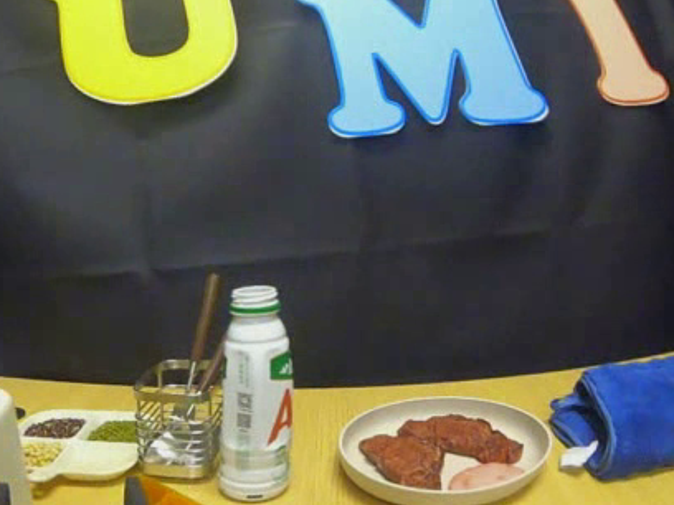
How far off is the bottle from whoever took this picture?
15.8 in
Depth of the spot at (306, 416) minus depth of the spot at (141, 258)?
-4.9 in
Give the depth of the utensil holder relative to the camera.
17.6 in
